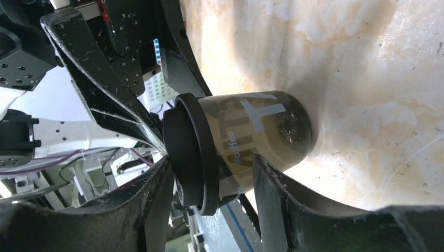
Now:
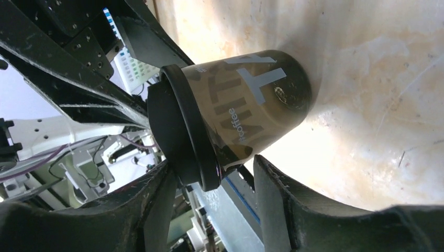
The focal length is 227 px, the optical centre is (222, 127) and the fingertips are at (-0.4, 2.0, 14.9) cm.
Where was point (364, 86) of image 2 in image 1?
[372, 146]
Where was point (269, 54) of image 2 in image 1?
[275, 93]
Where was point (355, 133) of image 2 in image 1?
[361, 189]
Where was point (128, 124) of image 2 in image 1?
[141, 140]
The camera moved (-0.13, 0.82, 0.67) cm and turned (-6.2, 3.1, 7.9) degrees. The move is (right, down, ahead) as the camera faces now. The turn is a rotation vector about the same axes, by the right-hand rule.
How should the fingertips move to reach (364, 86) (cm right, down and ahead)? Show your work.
In image 1: (372, 146)
Lens distortion: small
Corrected for the turn = (372, 146) rotated by (6.2, -3.1, -7.9) degrees = (355, 102)
Disparity in y = 102 − 86 = 16 px
Pixels from centre = 102 − 127 = -25 px
Depth = (focal length × move down − pixels from centre × move ahead) / disparity = (227 × 0.82 − (-25) × 0.67) / 16 = (186.14 − (-16.75)) / 16 = 202.89 / 16 = 12.7 cm
Right of the camera = (x − centre x) × depth / focal length = (364 − 222) × 12.7 / 227 = 7.9 cm
Down from the camera = (y − centre y) × depth / focal length = (86 − 127) × 12.7 / 227 = -2.3 cm
Offset = (right, down, depth) − fingertips = (7.9, -2.3, 12.7) − (-0.4, 2.0, 14.9) = (8.3, -4.3, -2.2) cm
Is that point where the fingertips would close? no
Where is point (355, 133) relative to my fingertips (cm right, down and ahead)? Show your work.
In image 1: (361, 189)
Lens distortion: small
Corrected for the turn = (361, 189) rotated by (6.2, -3.1, -7.9) degrees = (347, 144)
Disparity in y = 144 − 133 = 11 px
Pixels from centre = 144 − 127 = 17 px
Depth = (focal length × move down − pixels from centre × move ahead) / disparity = (227 × 0.82 − 17 × 0.67) / 11 = (186.14 − 11.39) / 11 = 174.75 / 11 = 15.9 cm
Right of the camera = (x − centre x) × depth / focal length = (355 − 222) × 15.9 / 227 = 9.3 cm
Down from the camera = (y − centre y) × depth / focal length = (133 − 127) × 15.9 / 227 = 0.4 cm
Offset = (right, down, depth) − fingertips = (9.3, 0.4, 15.9) − (-0.4, 2.0, 14.9) = (9.7, -1.6, 1.0) cm
Is that point where the fingertips would close? no
